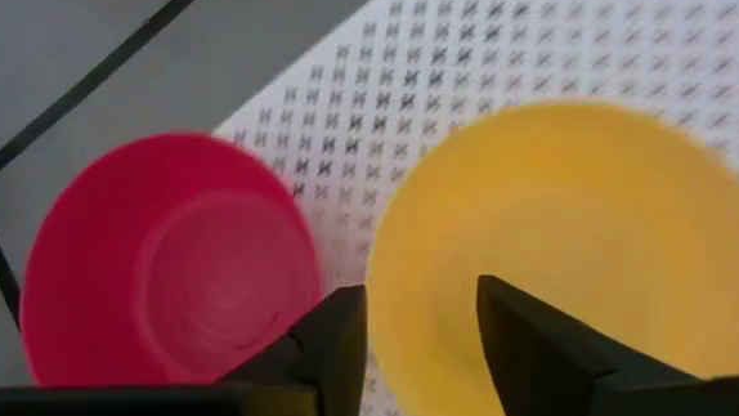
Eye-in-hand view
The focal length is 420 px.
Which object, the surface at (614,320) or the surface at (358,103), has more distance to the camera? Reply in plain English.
The surface at (358,103) is further away.
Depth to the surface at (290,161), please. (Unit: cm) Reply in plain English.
That's 19.7cm.
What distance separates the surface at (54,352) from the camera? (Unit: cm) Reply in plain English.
16.0cm.
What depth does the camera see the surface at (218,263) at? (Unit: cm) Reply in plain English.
The camera is 18.5cm from the surface at (218,263).
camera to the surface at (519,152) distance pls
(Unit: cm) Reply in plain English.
I'd estimate 13.2cm.
